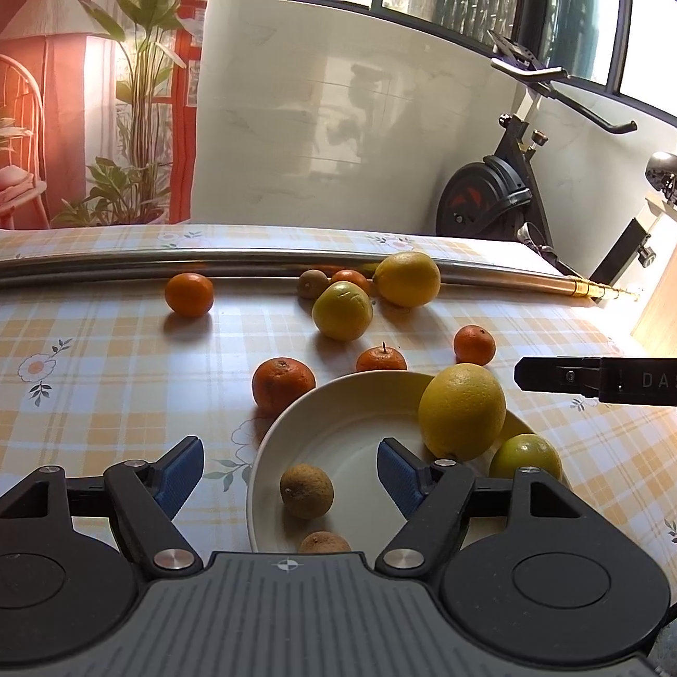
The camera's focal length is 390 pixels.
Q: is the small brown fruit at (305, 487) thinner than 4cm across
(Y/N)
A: Y.
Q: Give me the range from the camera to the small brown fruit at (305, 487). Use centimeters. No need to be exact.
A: 18cm.
